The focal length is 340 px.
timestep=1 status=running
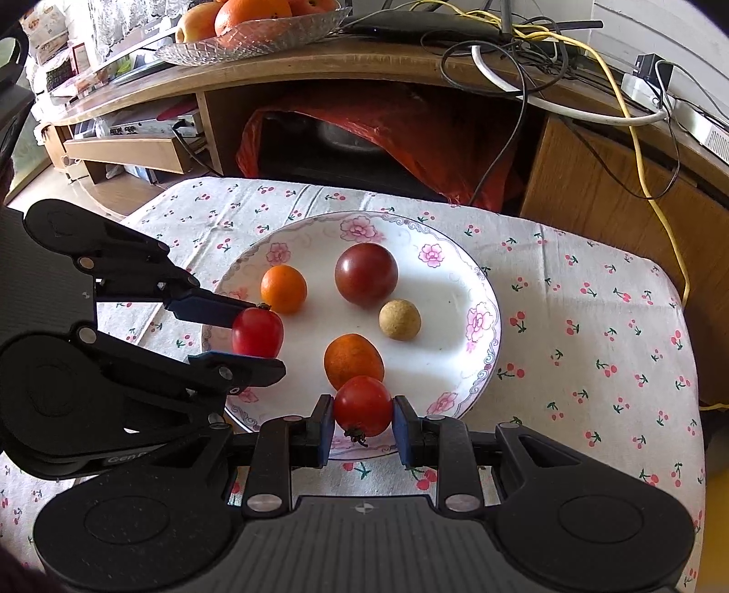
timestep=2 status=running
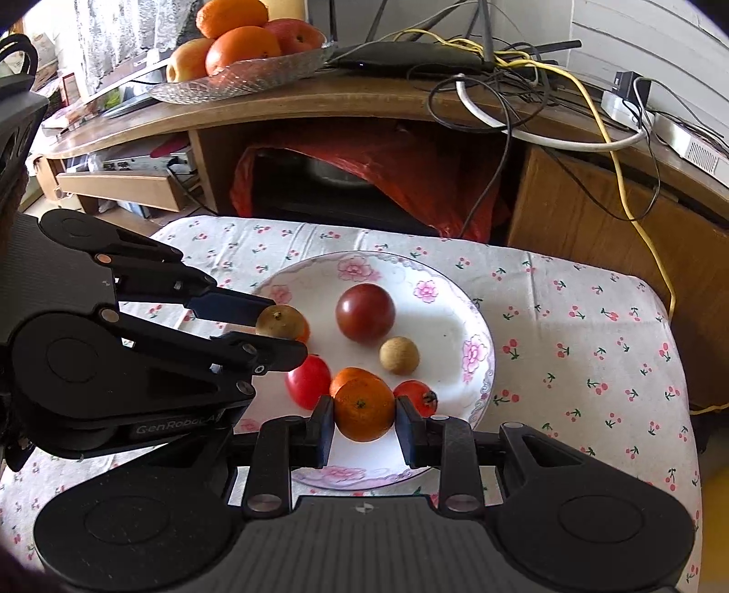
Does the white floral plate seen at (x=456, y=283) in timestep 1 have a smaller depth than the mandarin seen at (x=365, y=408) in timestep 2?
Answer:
no
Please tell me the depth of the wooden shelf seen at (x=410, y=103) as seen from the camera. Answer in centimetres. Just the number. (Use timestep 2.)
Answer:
25.0
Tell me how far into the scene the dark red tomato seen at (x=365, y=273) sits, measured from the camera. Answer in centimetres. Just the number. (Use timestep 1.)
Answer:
20.9
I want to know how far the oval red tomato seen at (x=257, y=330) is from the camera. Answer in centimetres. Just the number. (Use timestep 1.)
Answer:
17.1
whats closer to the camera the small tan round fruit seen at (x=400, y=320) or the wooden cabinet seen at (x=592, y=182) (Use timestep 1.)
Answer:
small tan round fruit
